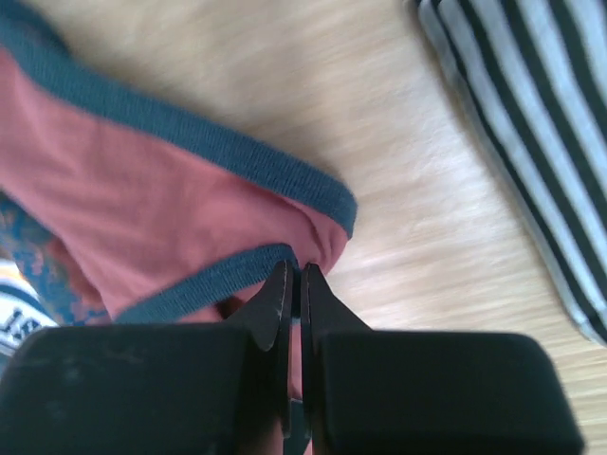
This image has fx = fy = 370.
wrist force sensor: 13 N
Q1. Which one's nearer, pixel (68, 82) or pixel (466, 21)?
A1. Pixel (466, 21).

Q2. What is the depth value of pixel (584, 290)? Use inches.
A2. Roughly 5.9 inches.

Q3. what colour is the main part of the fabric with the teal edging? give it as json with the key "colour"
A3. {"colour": "pink"}

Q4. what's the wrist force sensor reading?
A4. 13 N

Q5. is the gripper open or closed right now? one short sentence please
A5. the gripper looks closed.

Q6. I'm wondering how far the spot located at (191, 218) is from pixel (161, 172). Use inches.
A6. Roughly 0.9 inches.

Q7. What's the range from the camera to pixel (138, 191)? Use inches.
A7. Roughly 6.2 inches.

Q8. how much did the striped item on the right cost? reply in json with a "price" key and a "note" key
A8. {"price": null, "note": "can't tell the price from a photo"}

